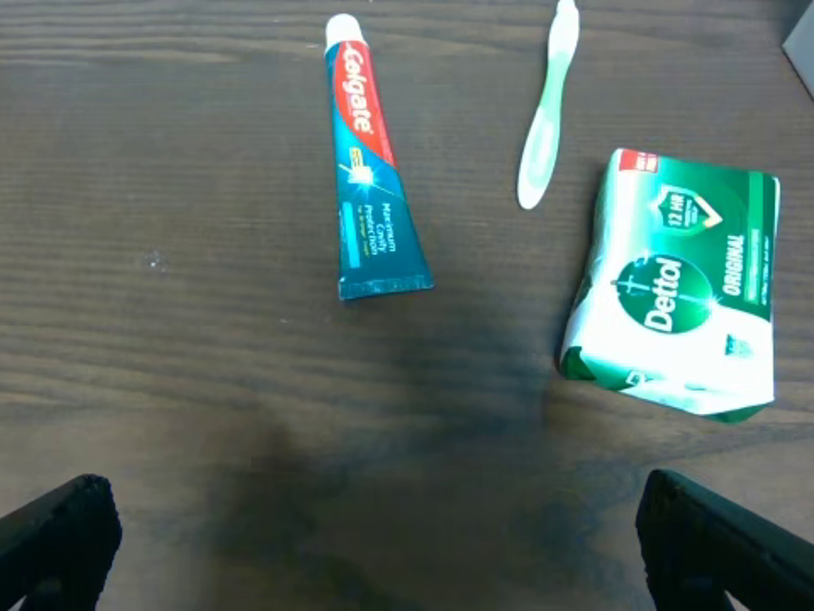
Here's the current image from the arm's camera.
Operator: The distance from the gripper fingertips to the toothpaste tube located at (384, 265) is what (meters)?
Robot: 0.118 m
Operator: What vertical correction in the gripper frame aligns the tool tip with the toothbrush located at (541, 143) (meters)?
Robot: 0.033 m up
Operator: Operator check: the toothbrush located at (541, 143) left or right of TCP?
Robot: right
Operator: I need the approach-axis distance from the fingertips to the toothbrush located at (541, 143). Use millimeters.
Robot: 164 mm
